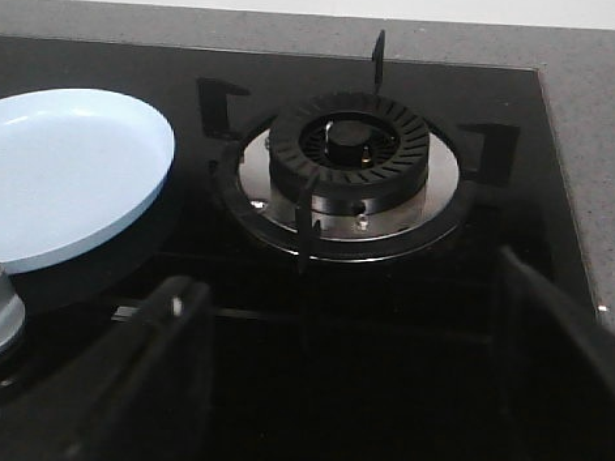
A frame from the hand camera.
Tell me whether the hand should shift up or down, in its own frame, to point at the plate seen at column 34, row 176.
down

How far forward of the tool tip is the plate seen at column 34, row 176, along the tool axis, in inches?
12 in

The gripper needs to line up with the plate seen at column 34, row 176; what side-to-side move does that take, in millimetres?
210 mm to the left

